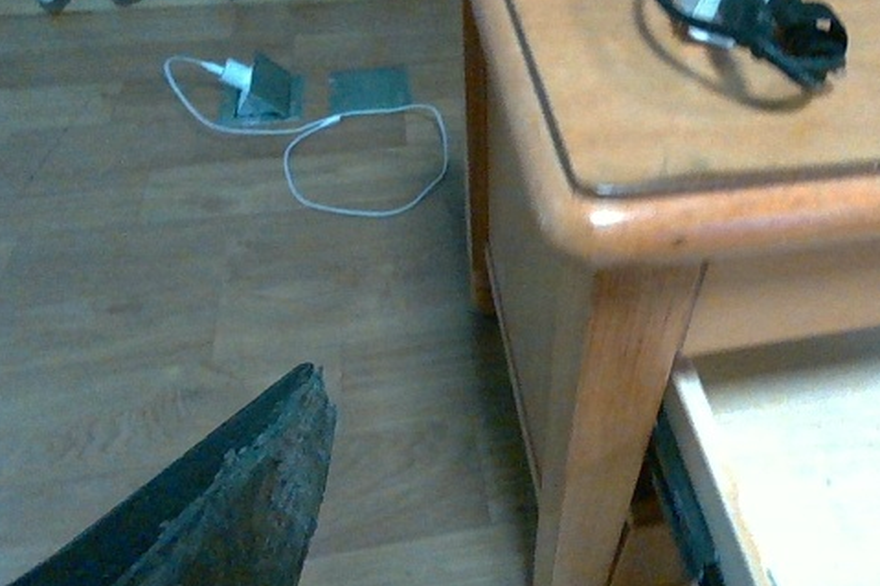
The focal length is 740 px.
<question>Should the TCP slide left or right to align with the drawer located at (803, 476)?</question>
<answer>right</answer>
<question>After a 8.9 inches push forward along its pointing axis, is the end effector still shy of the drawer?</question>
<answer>no</answer>
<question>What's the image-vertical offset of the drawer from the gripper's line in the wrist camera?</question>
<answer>8.2 inches down</answer>
